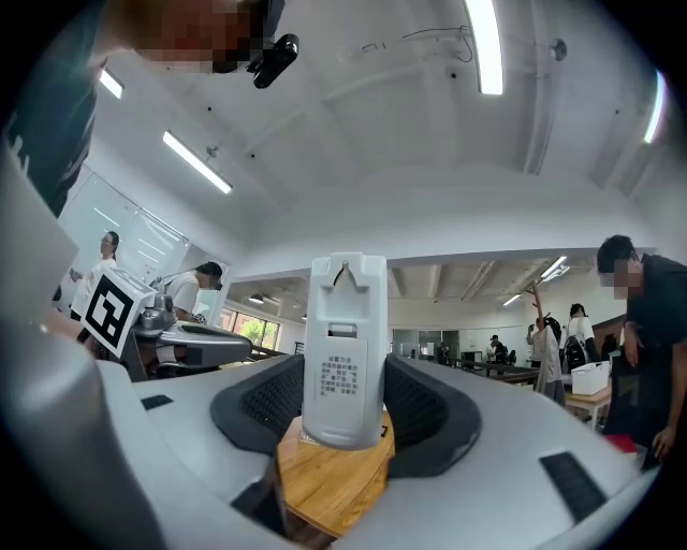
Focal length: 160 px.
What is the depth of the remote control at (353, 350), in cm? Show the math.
True size: about 4.8 cm
Endpoints: (305, 348), (387, 352)
Size in the image = sqrt((387 - 305)^2 + (352 - 348)^2) = 82 px
Depth = focal length * true size / size in the image = 160 * 4.8 / 82 = 9.4 cm
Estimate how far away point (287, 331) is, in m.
6.735
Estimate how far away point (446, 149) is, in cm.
175.4
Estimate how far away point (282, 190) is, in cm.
291.7
